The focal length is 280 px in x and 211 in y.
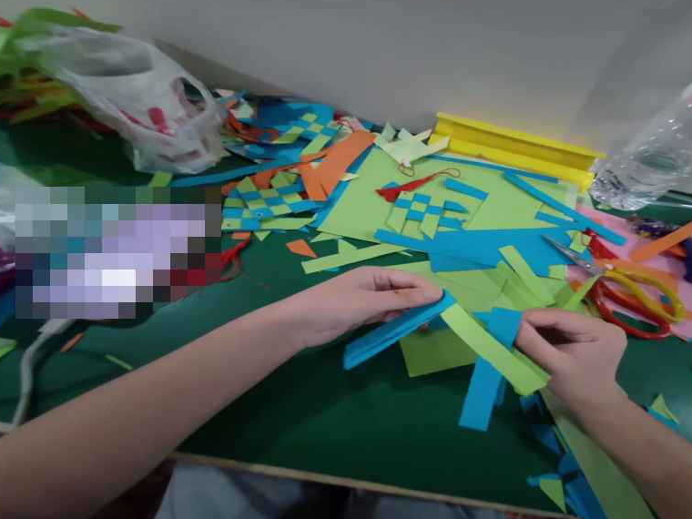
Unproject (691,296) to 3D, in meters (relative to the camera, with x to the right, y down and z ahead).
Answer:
(0.420, 0.059, 0.245)

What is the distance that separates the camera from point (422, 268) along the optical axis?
306 millimetres

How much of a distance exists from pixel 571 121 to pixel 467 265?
13.08 inches

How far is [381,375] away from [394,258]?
159mm

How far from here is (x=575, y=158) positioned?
378mm

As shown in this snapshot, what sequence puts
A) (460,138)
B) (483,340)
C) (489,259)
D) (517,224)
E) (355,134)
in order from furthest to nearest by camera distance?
(355,134) → (460,138) → (517,224) → (489,259) → (483,340)

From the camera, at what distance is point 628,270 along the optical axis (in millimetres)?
267

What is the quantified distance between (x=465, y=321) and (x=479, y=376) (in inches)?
1.95

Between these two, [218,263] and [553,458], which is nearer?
[553,458]

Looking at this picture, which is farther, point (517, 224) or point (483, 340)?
point (517, 224)

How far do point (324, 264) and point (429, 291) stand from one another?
0.499 ft

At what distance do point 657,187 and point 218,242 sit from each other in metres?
0.562

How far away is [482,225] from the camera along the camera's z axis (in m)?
0.336

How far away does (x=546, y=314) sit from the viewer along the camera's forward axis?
0.161 metres

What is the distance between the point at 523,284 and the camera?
275mm

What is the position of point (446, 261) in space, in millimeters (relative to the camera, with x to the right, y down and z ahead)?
(113, 2, 306)

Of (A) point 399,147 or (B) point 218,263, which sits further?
(A) point 399,147

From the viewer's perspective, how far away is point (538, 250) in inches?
11.89

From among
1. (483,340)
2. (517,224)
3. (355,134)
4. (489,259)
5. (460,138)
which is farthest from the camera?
(355,134)

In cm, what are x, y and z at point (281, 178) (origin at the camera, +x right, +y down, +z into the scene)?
(-7.4, -13.4, 41.2)

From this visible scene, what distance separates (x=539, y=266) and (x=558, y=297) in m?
0.052

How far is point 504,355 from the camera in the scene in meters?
0.156

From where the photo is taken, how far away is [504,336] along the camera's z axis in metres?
0.161
